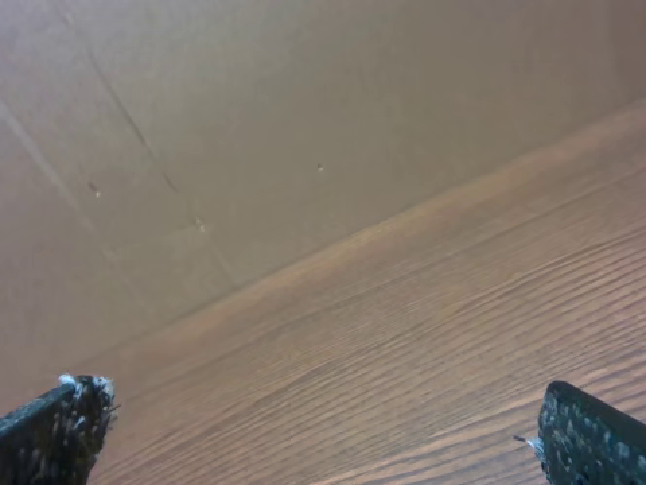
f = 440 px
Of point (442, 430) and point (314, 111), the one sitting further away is point (314, 111).
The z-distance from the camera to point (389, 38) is 54 cm.
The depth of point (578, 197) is 45 cm.
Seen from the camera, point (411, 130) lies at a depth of 59 cm.
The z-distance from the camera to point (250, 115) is 57 cm.
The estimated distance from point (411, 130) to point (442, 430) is 41 cm.
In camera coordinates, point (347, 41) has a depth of 54 cm.
